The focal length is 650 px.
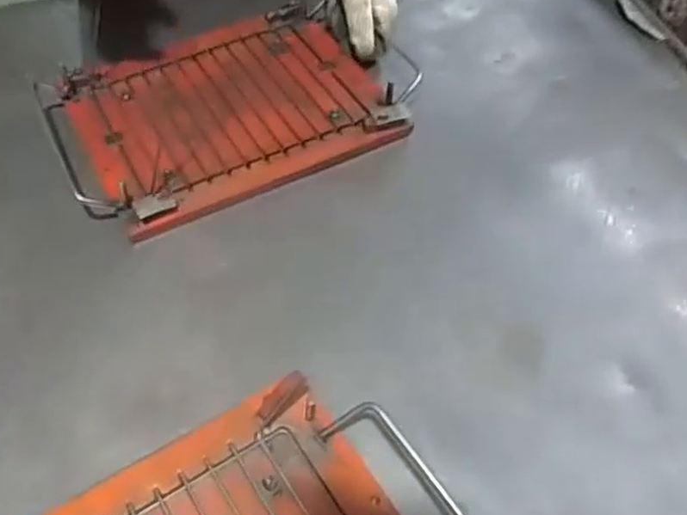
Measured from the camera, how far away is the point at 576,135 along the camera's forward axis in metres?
0.722

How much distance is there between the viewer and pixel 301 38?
2.446 ft

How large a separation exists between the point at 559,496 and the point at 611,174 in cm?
34.0

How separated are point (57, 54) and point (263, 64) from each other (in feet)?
0.840

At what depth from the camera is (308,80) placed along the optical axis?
2.318 ft

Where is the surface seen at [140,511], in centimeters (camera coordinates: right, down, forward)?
(-13.9, 17.5, 42.9)

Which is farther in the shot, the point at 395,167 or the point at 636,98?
the point at 636,98

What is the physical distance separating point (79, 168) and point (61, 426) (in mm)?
271

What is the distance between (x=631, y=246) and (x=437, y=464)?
272 millimetres

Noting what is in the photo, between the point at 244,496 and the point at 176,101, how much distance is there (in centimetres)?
41.6

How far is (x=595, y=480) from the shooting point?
0.490 meters

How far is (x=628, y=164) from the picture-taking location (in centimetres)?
69.1

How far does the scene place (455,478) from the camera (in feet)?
1.587

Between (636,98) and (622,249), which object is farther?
(636,98)

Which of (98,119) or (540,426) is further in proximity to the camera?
(98,119)

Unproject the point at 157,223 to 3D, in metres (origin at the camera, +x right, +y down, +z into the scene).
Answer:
(-0.170, -0.031, 0.576)

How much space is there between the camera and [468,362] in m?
0.537

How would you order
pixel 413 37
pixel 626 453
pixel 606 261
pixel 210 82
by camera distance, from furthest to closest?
pixel 413 37, pixel 210 82, pixel 606 261, pixel 626 453

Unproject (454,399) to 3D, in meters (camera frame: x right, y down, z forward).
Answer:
(0.083, 0.110, 0.522)

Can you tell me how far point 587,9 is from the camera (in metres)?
0.825

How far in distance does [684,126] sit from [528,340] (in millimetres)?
315

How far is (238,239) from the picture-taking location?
558mm

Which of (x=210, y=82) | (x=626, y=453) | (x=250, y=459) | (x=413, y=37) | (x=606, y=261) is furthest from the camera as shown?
(x=413, y=37)
